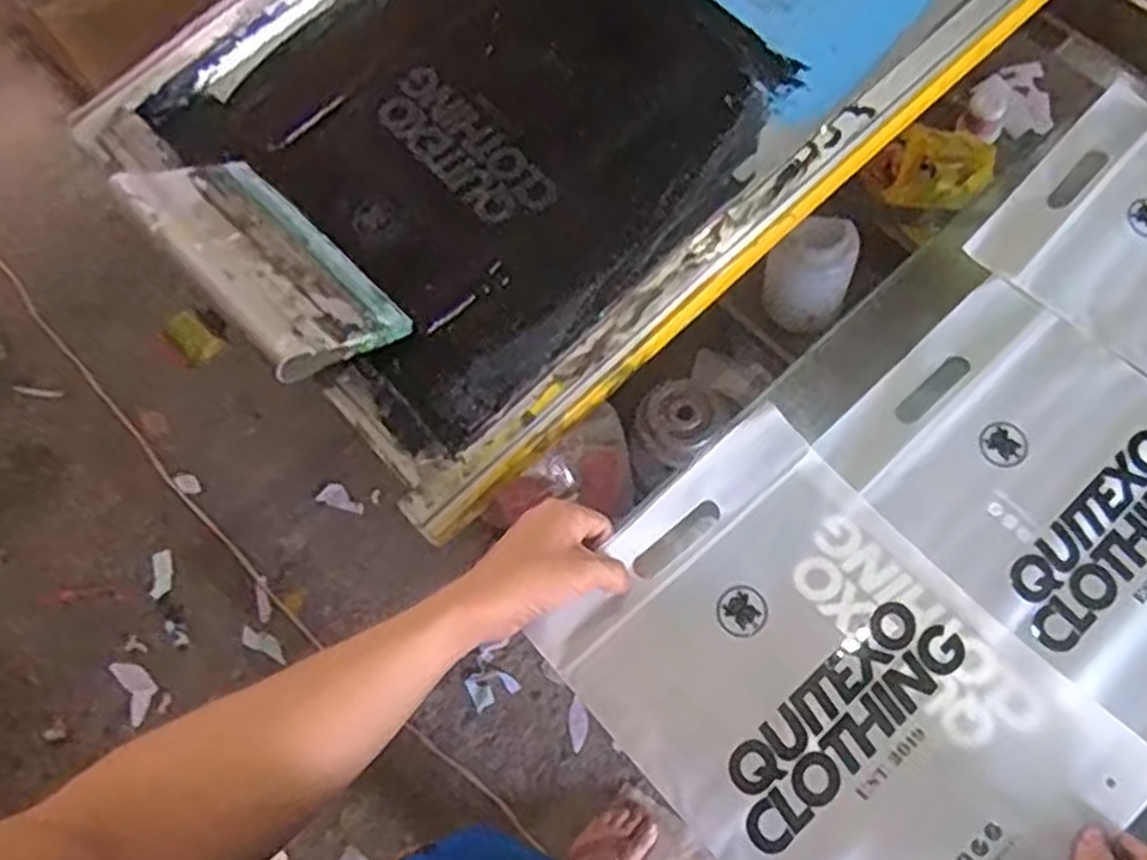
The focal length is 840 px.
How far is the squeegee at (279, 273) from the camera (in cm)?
66.6
